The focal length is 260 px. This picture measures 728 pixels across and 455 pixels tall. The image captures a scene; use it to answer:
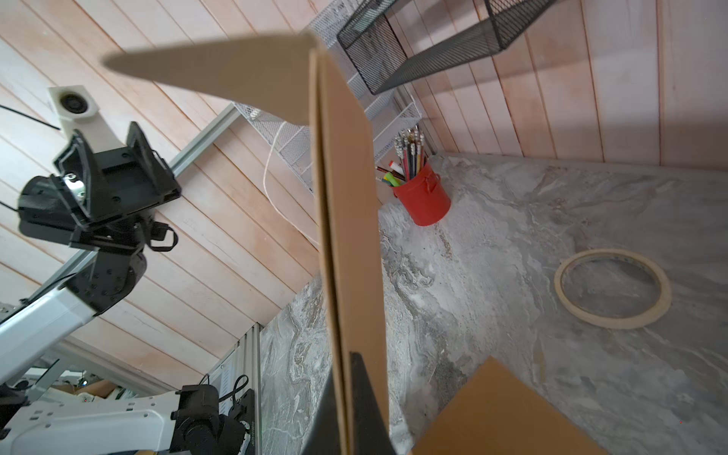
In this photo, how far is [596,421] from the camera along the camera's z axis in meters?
0.235

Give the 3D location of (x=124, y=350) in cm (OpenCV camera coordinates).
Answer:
(-61.4, 32.3, 69.4)

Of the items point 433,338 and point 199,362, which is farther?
point 199,362

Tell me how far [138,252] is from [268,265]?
0.417 metres

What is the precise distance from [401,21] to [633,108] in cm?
42.3

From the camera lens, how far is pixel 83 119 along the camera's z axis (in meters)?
0.279

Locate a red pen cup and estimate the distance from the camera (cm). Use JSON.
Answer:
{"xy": [423, 197], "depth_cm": 53.0}

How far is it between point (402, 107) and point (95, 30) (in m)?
0.672

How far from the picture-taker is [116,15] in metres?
0.516

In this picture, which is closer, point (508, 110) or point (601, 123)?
point (601, 123)

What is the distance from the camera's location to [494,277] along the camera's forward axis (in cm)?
39.0

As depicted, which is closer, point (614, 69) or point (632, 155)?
point (614, 69)

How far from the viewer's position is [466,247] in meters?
0.461

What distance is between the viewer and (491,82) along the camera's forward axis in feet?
1.610

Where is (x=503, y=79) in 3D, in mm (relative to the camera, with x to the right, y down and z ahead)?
(285, -249, 469)

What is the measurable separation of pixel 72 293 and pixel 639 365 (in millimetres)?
623

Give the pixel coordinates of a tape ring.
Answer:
(612, 287)

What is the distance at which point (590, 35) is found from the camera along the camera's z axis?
1.088 feet

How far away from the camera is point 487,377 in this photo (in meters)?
0.309
